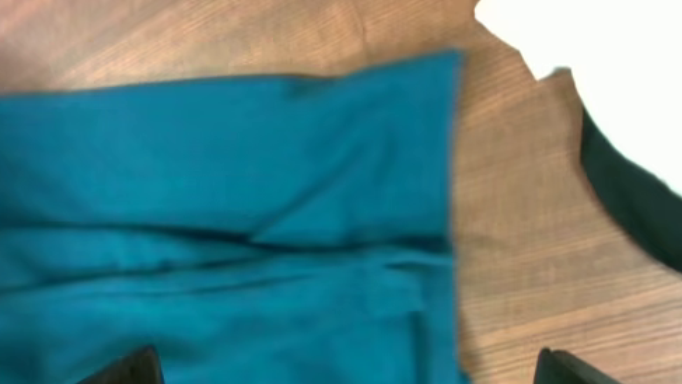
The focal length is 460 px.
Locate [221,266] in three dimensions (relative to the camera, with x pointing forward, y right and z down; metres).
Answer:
(0.303, -0.079, 0.050)

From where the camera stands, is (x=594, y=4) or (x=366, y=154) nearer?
(x=594, y=4)

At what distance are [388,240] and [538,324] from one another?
0.319 ft

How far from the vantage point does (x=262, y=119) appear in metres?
0.291

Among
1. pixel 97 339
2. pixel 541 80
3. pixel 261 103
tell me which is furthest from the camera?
pixel 97 339

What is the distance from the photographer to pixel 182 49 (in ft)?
1.024

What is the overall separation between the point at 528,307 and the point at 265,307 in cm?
16.3

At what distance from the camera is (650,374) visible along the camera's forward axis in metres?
0.234

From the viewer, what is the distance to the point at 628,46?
0.685ft

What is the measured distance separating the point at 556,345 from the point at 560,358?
0.191 meters

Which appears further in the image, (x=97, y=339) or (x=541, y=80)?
(x=97, y=339)

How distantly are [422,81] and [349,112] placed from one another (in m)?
0.046

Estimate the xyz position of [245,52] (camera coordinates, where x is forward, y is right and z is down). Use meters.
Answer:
(0.297, -0.061, -0.090)

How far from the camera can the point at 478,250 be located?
0.259 metres

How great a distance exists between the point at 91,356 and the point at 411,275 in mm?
262

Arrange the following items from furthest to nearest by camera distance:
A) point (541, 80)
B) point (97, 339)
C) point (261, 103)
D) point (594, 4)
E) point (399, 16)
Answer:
point (97, 339), point (261, 103), point (399, 16), point (541, 80), point (594, 4)

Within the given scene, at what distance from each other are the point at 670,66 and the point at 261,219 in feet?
0.779

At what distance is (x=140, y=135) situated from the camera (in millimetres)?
323

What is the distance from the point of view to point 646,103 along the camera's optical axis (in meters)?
0.211

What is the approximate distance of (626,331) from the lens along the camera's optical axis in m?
0.236

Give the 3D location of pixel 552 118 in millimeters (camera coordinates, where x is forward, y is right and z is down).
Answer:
(241, 114, -40)

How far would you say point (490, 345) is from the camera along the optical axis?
0.855 feet
